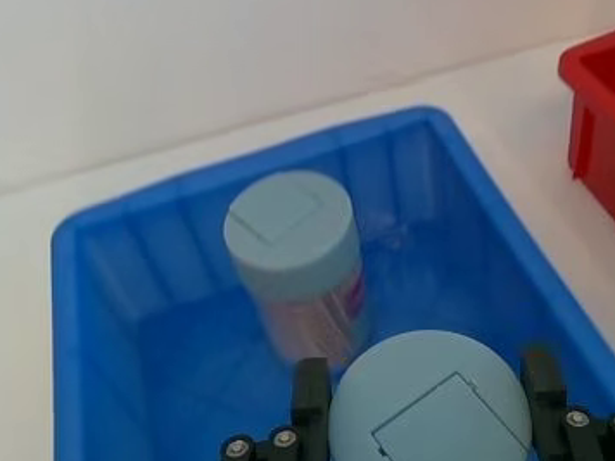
Q: Depth-wise, how much farther is pixel (268, 118) than pixel (598, 282)?
A: roughly 0.122 m
Q: Depth-wise, how much farther is pixel (66, 147) than pixel (311, 439)?
A: roughly 0.243 m
Q: Depth-wise, how much farther is pixel (387, 42) than pixel (152, 430)?
A: roughly 0.116 m
Q: Give the depth of pixel (431, 439) relative to the camera.
A: roughly 0.168 m
Q: Please give distance of pixel (268, 118) from pixel (431, 439).
A: roughly 0.298 m
Q: what's the real distance pixel (598, 282) to pixel (387, 42)
A: roughly 0.196 m
